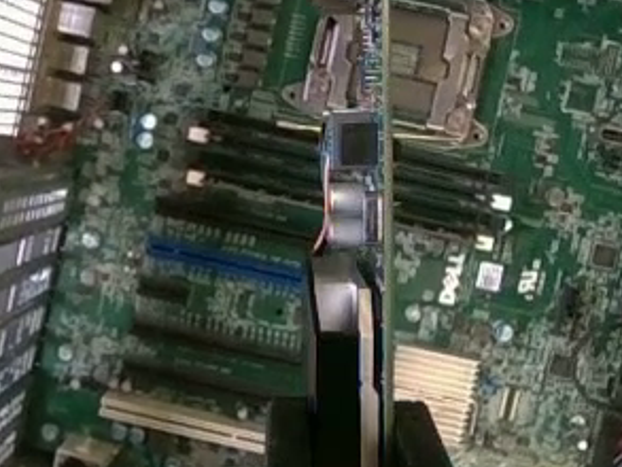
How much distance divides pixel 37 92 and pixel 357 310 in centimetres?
27.4

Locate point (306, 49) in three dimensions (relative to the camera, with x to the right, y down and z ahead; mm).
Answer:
(-2, -90, 404)

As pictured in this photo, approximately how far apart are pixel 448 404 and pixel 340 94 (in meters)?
0.16

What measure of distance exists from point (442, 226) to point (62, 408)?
0.21 metres

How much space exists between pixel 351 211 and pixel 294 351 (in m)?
0.27

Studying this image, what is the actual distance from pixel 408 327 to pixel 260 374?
0.253 ft

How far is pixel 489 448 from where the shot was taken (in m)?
0.43

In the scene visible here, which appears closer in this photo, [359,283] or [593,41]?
[359,283]

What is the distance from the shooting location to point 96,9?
379 mm

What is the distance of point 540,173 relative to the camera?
0.41 meters

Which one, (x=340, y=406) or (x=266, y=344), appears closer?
(x=340, y=406)

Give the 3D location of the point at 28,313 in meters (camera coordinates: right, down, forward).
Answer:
(-0.132, 0.037, 0.393)

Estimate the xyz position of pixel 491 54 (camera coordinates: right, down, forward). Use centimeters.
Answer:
(8.8, -8.8, 40.6)

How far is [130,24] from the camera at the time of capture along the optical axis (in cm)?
40.2

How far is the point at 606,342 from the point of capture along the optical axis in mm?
423

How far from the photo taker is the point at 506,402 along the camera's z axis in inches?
16.77

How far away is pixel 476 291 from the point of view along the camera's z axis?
420 mm

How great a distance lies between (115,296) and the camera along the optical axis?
418 mm

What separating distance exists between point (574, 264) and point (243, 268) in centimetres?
16.3

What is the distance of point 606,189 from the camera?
16.26 inches
